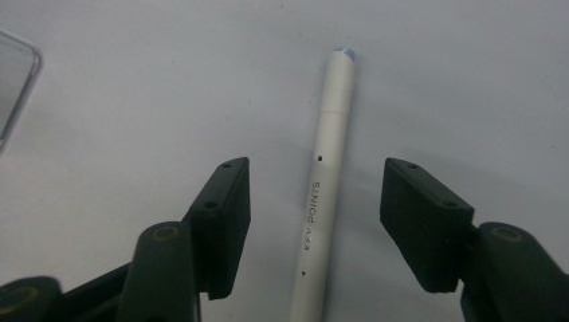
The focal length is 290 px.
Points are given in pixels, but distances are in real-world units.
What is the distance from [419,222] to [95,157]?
0.139 metres

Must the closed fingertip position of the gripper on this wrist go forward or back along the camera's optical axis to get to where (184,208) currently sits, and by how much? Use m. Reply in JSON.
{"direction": "forward", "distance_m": 0.020}

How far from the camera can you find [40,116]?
0.139 meters

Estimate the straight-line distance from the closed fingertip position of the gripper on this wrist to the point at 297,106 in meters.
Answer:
0.037

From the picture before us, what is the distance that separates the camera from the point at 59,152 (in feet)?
0.453

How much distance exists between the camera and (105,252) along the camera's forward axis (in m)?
0.135

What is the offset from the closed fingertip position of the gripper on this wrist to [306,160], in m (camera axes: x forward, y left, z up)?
(0.016, -0.001, 0.009)

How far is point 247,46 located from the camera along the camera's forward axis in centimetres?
13.2

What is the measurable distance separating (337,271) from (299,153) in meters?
0.054

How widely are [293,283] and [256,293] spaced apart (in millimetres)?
17

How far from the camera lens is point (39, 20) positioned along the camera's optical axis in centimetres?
14.1

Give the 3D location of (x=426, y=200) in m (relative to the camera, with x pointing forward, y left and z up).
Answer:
(0.073, -0.036, -0.010)

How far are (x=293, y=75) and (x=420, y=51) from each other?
0.056 meters

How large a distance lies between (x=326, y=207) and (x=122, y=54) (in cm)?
11.8

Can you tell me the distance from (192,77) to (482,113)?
12.8 cm

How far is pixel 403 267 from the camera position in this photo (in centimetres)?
12.3

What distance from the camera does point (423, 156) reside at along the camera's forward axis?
124 millimetres

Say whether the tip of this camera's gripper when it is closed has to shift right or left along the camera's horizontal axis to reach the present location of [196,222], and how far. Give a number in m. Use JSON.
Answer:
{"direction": "left", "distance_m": 0.026}

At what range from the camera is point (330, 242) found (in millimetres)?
120

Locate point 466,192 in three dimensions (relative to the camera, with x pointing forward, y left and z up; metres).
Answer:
(0.122, -0.077, -0.013)

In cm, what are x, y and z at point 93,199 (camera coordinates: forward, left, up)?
(13.6, 9.0, -1.8)

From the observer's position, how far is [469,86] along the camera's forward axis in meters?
0.123
